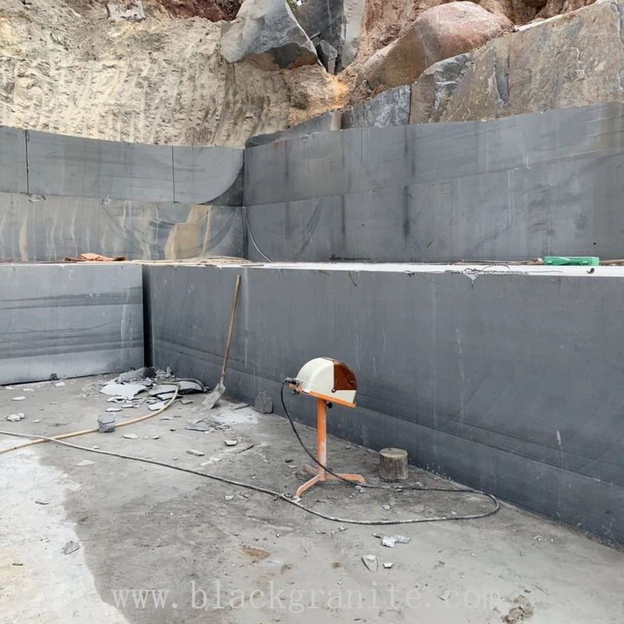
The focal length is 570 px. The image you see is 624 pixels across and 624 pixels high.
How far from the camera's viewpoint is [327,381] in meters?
3.35

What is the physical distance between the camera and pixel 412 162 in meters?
7.80

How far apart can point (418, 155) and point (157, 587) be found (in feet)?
21.6

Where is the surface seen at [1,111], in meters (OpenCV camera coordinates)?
(-7.70, -4.96, 14.12)

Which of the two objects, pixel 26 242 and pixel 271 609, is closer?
pixel 271 609

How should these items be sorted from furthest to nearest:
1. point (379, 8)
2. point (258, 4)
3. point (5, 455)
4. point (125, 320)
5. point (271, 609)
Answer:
point (379, 8) > point (258, 4) > point (125, 320) > point (5, 455) > point (271, 609)

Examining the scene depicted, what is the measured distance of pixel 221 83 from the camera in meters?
14.9

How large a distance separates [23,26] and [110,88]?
299 centimetres

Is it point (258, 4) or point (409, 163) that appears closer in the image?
point (409, 163)

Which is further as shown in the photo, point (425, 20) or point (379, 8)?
point (379, 8)

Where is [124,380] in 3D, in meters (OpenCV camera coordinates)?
(-2.25, 0.82, 6.83)

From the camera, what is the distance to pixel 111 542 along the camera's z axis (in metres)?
2.89

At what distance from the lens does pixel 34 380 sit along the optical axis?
22.9 ft

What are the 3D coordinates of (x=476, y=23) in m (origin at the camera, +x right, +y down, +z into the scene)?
(2.88, -5.04, 9.97)

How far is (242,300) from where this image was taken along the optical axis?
18.6 ft

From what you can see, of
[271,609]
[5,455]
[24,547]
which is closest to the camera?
[271,609]

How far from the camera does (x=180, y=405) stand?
229 inches

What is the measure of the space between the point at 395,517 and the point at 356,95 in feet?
36.2

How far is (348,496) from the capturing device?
3.39 metres

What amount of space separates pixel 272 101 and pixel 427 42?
16.4ft

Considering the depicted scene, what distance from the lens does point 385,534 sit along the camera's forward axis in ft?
9.51

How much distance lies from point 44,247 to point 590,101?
8.50 m

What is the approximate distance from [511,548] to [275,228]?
8.27m
